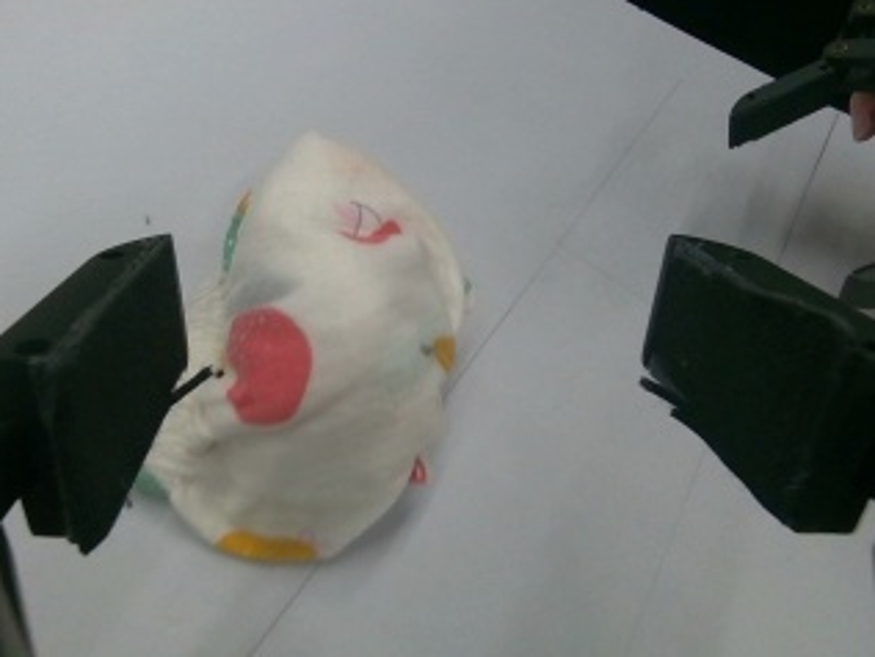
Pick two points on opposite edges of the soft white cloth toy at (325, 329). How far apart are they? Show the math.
Real span ≈ 12.5 cm
Opposite edges: (263, 559), (371, 165)
Apparent span = √((371 − 263)² + (559 − 165)²) = 409 px
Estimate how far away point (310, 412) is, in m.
0.155
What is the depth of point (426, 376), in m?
0.163
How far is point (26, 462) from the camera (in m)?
0.071
